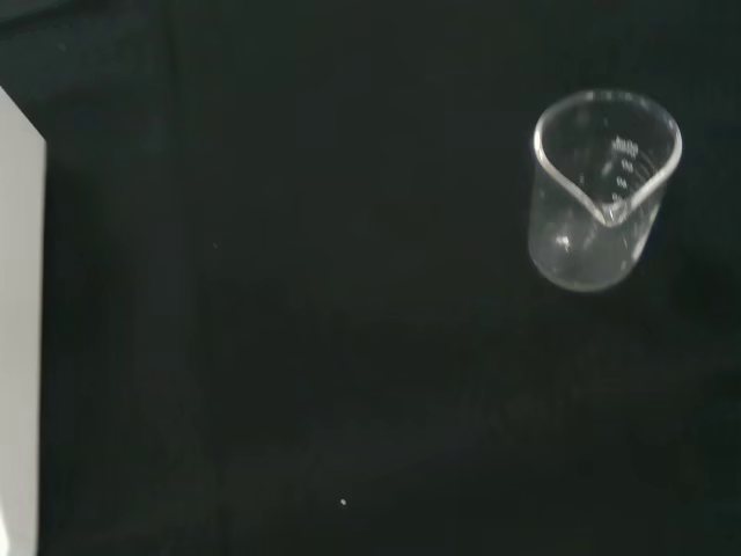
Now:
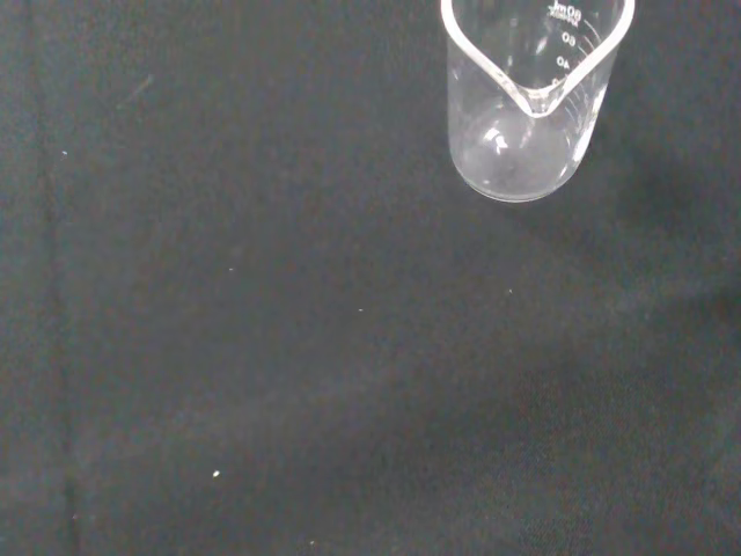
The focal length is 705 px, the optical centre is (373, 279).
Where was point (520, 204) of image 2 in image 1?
[585, 293]
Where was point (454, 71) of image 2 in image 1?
[540, 190]
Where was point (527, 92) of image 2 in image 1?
[601, 207]
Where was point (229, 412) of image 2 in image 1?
[346, 457]
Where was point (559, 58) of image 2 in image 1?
[618, 178]
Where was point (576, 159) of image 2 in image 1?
[633, 257]
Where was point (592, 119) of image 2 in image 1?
[646, 227]
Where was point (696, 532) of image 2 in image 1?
out of view
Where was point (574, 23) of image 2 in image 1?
[633, 154]
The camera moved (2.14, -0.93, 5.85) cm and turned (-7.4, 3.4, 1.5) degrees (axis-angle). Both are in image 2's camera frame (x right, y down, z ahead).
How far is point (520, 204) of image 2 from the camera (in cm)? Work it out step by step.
Same point in image 1: (585, 293)
Lens distortion: small
Corrected for the turn = (585, 293) rotated by (7.4, -3.4, -1.5) degrees = (540, 197)
Disparity in x = 540 − 520 = 20 px
Pixels from centre = 540 − 373 = 167 px
Depth = (focal length × move right − pixels from centre × move ahead) / disparity = (705 × 2.14 − 167 × 5.85) / 20 = (1508.7 − 976.95) / 20 = 531.75 / 20 = 26.6 cm
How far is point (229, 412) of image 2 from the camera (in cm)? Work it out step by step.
Same point in image 1: (346, 457)
Lens distortion: small
Corrected for the turn = (346, 457) rotated by (7.4, -3.4, -1.5) degrees = (308, 364)
Disparity in x = 308 − 229 = 79 px
Pixels from centre = 308 − 373 = -65 px
Depth = (focal length × move right − pixels from centre × move ahead) / disparity = (705 × 2.14 − (-65) × 5.85) / 79 = (1508.7 − (-380.25)) / 79 = 1888.95 / 79 = 23.9 cm
